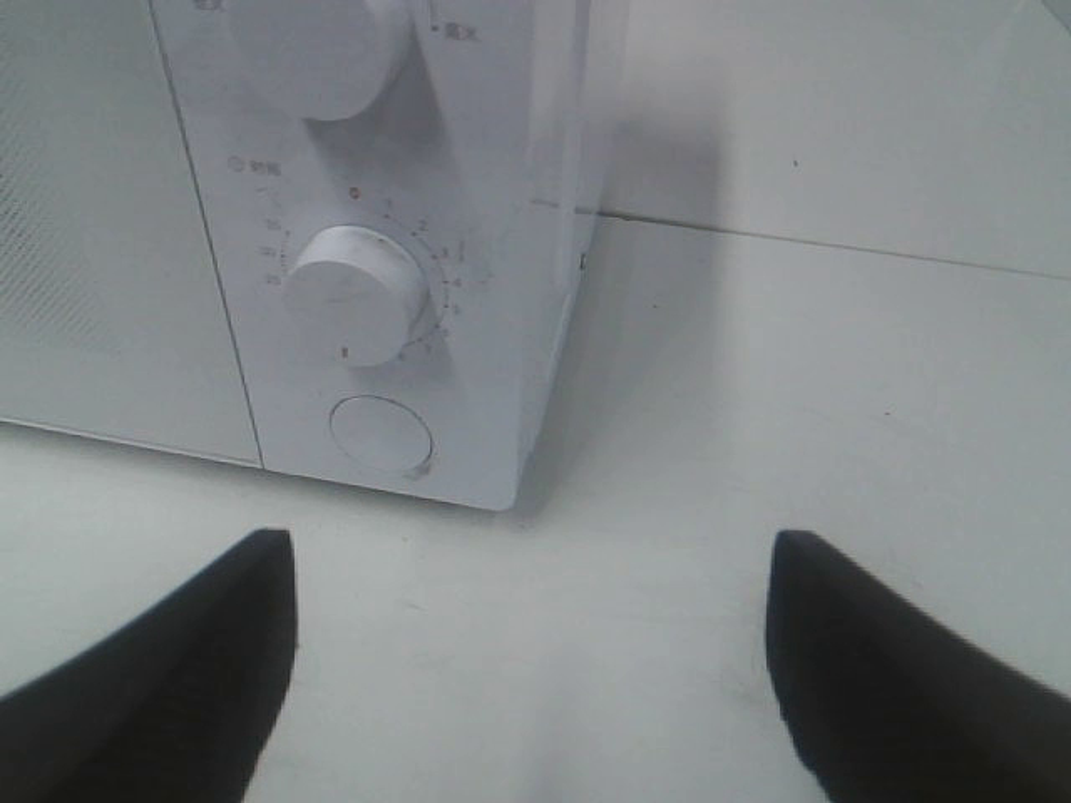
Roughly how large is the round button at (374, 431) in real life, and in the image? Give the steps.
True span ≈ 3.6 cm
Endpoints: (330, 414), (430, 454)
Span in the image = √((430 - 330)² + (454 - 414)²) = 108 px
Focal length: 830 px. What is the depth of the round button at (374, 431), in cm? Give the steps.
Distance = focal length · true span / span in the image = 830 · 3.6 / 108 = 27.7 cm
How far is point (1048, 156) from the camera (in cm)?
59.2
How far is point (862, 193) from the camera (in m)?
0.53
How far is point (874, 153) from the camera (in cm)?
57.8
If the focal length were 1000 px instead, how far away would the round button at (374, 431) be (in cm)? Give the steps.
Distance = focal length · true span / span in the image = 1000 · 3.6 / 108 = 33.3 cm
